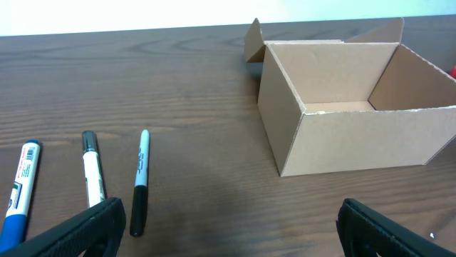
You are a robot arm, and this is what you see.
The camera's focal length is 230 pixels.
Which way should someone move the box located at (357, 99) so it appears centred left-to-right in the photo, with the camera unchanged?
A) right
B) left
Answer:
B
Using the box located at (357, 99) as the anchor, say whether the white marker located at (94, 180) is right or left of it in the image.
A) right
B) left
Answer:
B
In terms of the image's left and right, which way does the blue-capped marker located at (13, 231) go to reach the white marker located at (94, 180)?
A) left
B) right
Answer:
B
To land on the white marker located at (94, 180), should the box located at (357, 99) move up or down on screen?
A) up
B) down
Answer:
B
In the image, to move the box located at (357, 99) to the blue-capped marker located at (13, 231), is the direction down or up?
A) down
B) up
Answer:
A
